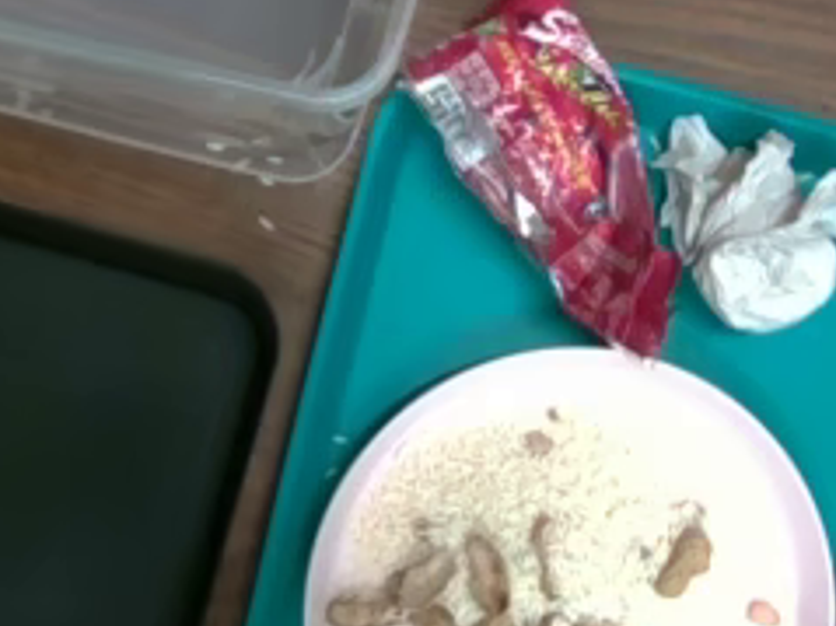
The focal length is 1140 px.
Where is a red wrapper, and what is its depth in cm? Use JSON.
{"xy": [519, 99], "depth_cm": 38.4}
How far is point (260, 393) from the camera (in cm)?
40.2
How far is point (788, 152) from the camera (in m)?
0.393
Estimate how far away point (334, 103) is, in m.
0.305
